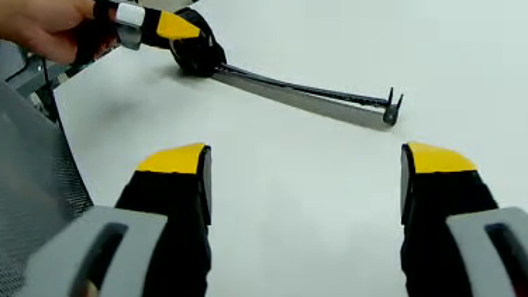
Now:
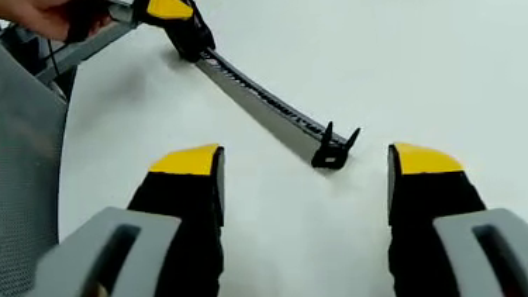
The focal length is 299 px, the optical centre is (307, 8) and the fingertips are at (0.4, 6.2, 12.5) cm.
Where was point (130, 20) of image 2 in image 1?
[138, 41]
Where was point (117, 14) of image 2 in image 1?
[125, 36]
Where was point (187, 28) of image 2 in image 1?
[194, 47]
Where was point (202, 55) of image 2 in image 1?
[216, 70]
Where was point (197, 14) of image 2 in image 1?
[210, 34]
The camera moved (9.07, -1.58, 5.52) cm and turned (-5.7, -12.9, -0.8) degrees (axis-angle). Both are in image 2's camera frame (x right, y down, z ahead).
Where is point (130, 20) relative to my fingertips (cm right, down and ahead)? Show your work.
Match in image 1: (138, 41)
Lens distortion: too large to triangulate
Depth by eye ≈ 28.7 cm
Right of the camera ≈ -19.4 cm
Down from the camera ≈ 1.3 cm
Offset = (right, down, depth) - fingertips = (-19.4, 1.3, 28.7) - (0.4, 6.2, 12.5) = (-19.8, -4.9, 16.2) cm
Between the fingers? no
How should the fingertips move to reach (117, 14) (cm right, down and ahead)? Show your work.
Match in image 1: (125, 36)
Lens distortion: too large to triangulate
Depth by eye ≈ 28.1 cm
Right of the camera ≈ -20.8 cm
Down from the camera ≈ 0.7 cm
Offset = (right, down, depth) - fingertips = (-20.8, 0.7, 28.1) - (0.4, 6.2, 12.5) = (-21.2, -5.5, 15.6) cm
Between the fingers? no
